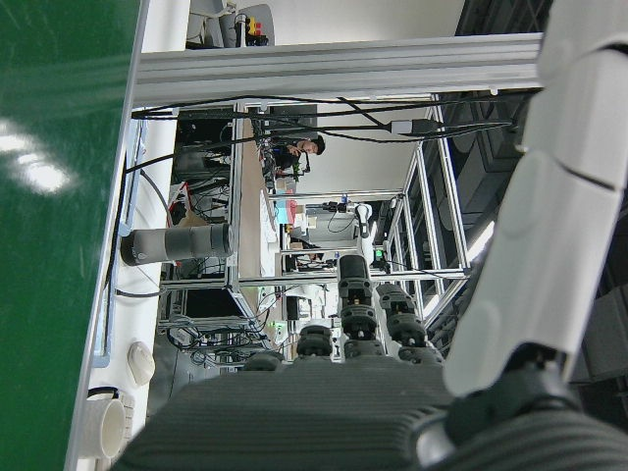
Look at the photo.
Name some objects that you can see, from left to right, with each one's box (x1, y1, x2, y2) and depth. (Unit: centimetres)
1. white mug: [79, 398, 126, 458]; 70.0 cm
2. gray cylindrical bottle: [121, 224, 233, 266]; 95.8 cm
3. white computer mouse: [128, 341, 155, 386]; 99.1 cm

